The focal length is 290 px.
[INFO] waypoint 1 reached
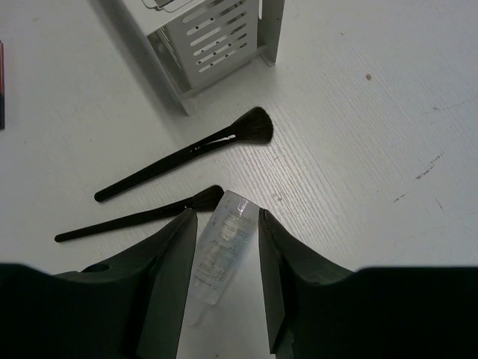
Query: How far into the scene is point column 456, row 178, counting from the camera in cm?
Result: Around 28.3 cm.
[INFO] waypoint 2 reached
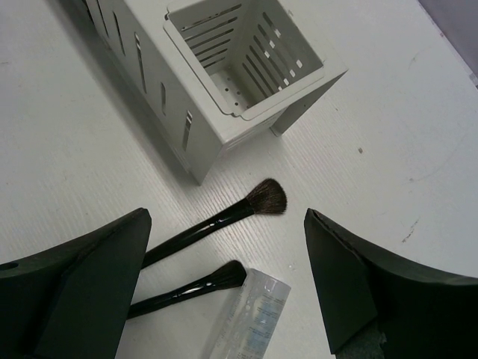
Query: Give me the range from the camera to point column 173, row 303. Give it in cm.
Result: Around 26.0 cm.
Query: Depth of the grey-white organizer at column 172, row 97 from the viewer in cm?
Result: Around 19.8 cm.
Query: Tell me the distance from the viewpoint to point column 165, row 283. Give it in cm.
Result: Around 26.6 cm.
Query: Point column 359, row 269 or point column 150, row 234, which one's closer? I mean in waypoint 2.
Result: Point column 359, row 269.
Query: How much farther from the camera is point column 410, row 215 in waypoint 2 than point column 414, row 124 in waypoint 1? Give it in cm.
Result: 4.6 cm.
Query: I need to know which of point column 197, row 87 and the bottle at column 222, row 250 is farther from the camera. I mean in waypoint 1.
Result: Point column 197, row 87.
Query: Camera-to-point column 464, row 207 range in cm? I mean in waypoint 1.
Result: Around 27.8 cm.
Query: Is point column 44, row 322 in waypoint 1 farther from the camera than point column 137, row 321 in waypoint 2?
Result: No.
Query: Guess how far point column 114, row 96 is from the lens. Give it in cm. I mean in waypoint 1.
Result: Around 31.1 cm.
